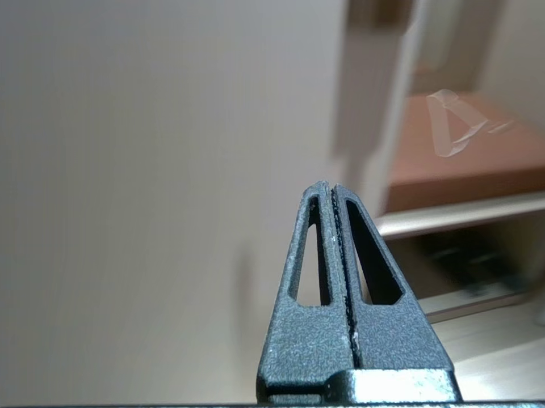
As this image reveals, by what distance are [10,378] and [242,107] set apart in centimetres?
54.4

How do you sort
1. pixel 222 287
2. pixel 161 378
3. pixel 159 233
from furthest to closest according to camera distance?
pixel 161 378 → pixel 222 287 → pixel 159 233

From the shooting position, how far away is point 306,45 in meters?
0.405

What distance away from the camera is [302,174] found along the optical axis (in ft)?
1.659

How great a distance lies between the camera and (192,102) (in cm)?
40.9

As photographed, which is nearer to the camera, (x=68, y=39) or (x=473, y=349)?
(x=68, y=39)

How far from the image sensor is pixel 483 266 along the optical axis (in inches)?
43.57

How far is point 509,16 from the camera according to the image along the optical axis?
3.287ft

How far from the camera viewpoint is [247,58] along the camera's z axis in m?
0.397

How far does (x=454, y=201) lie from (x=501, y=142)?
0.734 feet

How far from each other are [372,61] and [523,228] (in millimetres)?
900

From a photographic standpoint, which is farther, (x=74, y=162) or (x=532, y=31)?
(x=532, y=31)

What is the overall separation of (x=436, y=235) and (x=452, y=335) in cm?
33.4

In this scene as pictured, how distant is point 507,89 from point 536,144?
0.238 meters

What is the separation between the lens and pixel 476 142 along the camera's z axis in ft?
2.920

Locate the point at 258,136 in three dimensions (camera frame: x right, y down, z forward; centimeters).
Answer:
(-1.7, -8.3, 45.3)

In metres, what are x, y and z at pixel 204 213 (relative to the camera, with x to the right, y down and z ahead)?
(-0.090, 0.012, 0.498)

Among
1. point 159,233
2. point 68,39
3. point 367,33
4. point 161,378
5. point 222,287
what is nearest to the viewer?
point 68,39

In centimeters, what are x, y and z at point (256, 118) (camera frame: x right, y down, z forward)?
(-1.8, -10.1, 43.9)

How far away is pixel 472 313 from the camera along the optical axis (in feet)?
3.534

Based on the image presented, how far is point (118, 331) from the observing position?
1.916ft

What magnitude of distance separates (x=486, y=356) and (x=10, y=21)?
47.11 inches

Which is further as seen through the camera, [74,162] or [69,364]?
[69,364]
